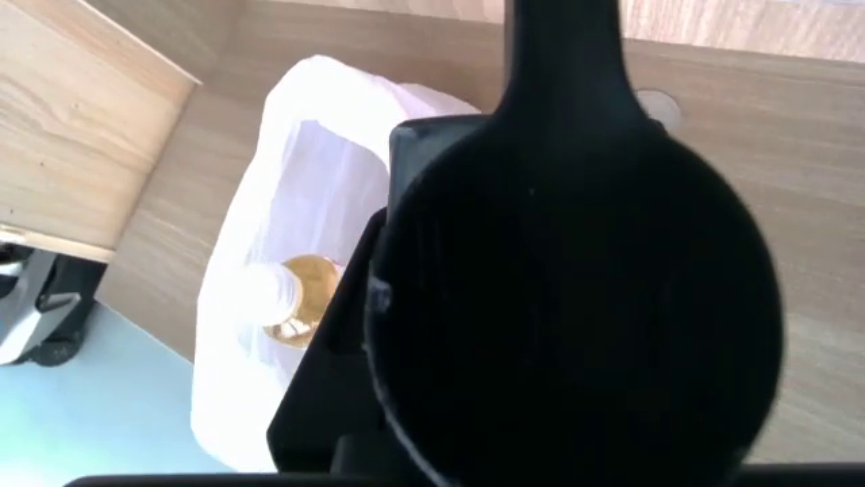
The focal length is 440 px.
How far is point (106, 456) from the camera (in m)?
1.331
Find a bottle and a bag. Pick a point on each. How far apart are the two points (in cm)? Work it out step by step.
Bottle: pixel (289, 288), depth ~ 30.1 cm
Bag: pixel (311, 195), depth ~ 43.1 cm
Difference in the image plane ~ 8.0 cm
Depth difference = 43.1 - 30.1 = 13.0 cm
Distance = sqrt(difference in the image plane**2 + depth difference**2) = sqrt(8.0**2 + 13.0**2) = 15.3 cm
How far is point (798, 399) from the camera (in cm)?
29.9
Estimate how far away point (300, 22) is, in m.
0.598
